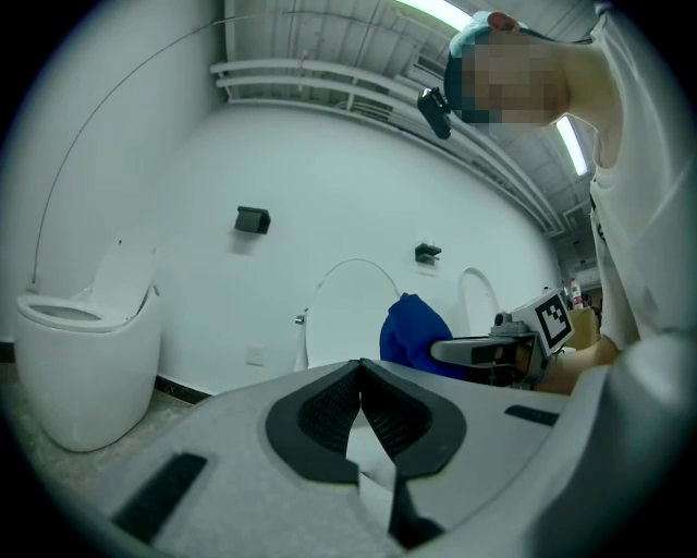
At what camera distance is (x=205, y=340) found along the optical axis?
0.648 m

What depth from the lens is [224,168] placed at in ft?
2.838

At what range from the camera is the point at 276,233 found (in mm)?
869

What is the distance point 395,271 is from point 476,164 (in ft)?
6.764

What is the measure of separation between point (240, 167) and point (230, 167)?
7.9cm

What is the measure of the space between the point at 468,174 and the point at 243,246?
2510 mm

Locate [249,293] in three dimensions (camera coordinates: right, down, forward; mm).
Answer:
(-537, 79, 765)

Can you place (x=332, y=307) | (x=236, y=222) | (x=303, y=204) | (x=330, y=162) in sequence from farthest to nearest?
(x=330, y=162) > (x=303, y=204) > (x=236, y=222) > (x=332, y=307)

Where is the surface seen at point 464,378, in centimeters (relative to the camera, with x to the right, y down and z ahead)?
(14.5, 13.2, 17.3)

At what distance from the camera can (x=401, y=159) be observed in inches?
51.69

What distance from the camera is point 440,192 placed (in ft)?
4.412

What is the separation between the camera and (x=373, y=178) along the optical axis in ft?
3.782

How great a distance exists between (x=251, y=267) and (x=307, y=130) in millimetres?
1292

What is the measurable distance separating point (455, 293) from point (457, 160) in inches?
64.45

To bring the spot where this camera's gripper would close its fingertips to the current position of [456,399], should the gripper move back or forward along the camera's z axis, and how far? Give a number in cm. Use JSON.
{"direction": "back", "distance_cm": 5.6}

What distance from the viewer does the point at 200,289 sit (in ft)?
2.281

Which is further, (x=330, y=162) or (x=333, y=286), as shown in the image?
(x=330, y=162)

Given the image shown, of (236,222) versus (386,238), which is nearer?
(236,222)

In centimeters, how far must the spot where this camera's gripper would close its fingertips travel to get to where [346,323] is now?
44.2

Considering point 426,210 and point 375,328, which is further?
point 426,210

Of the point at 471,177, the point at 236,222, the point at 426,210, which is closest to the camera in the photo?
the point at 236,222

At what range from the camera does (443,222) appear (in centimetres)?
124.9

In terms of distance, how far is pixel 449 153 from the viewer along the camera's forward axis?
4.986ft

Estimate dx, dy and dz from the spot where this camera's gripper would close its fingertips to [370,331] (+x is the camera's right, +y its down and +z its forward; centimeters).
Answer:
(4.9, 13.0, 43.8)

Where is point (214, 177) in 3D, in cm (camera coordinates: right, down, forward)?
(-97.6, -70.8, 83.2)

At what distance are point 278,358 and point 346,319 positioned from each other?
1.555 ft

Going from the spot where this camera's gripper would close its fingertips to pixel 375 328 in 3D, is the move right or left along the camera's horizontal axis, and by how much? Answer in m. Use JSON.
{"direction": "right", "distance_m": 0.065}
